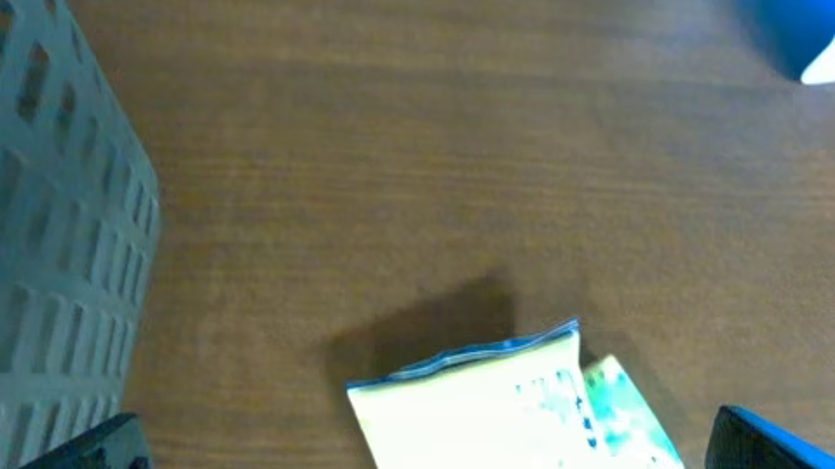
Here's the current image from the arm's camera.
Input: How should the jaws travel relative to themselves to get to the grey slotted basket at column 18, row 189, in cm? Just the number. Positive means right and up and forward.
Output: [-13.9, +0.6, +10.5]
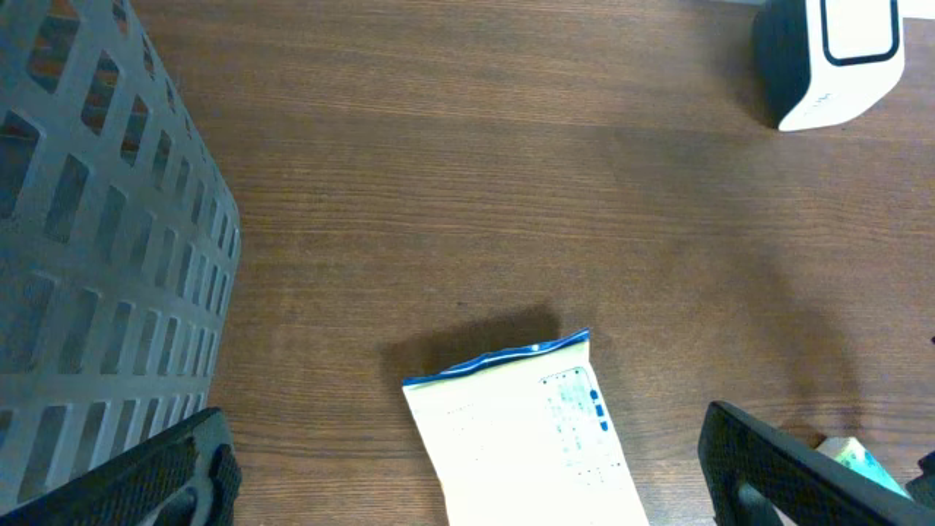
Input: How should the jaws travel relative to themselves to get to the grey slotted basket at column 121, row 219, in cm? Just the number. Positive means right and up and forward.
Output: [-13.9, +0.6, +10.5]
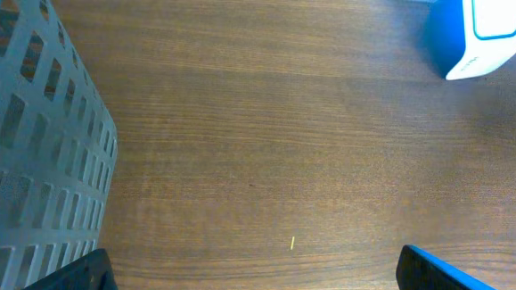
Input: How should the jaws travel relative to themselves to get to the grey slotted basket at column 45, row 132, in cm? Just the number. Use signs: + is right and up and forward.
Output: [-13.8, +0.7, +10.5]
